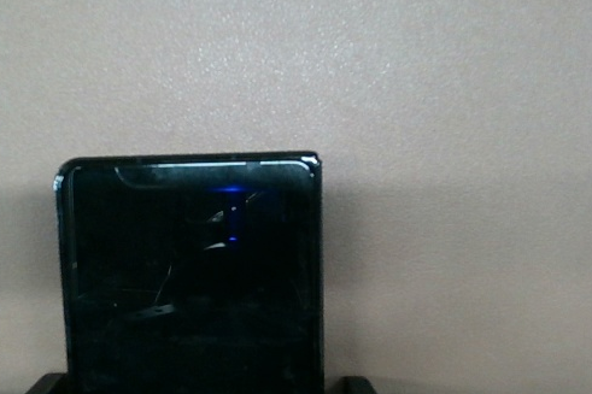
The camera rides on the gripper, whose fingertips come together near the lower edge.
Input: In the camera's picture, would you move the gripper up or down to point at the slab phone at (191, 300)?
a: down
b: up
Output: b
